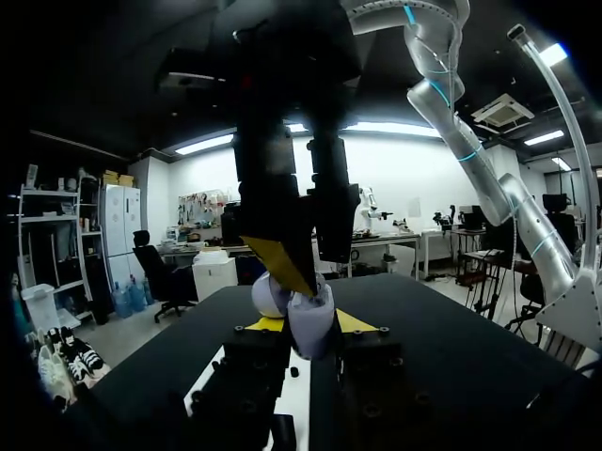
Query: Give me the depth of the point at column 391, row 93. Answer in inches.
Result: Roughly 98.0 inches.
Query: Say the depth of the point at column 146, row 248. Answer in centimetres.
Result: Roughly 144.3 centimetres.
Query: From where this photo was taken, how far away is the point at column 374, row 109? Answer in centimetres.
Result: Roughly 272.0 centimetres.
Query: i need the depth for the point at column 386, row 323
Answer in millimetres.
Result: Roughly 358 millimetres.
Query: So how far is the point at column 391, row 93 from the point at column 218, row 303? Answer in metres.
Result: Roughly 3.608 metres.
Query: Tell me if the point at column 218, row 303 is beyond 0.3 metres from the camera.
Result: Yes.
